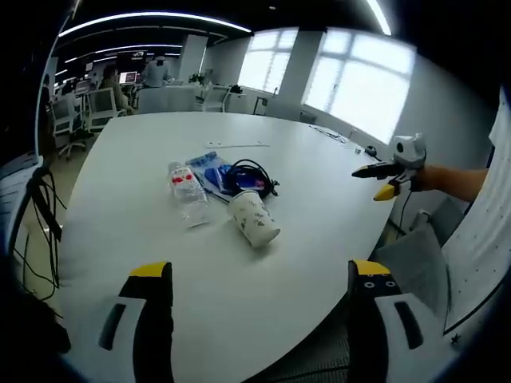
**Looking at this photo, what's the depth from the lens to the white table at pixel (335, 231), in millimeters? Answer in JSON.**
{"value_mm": 373}

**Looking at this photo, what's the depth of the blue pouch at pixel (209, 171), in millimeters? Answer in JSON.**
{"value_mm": 418}

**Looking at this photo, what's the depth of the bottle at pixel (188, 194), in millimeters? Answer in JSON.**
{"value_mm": 284}

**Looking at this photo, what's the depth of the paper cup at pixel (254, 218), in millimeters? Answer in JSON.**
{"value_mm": 266}

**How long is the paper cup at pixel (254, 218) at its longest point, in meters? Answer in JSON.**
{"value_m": 0.097}

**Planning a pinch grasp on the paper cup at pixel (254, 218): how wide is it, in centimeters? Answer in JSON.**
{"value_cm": 5.8}

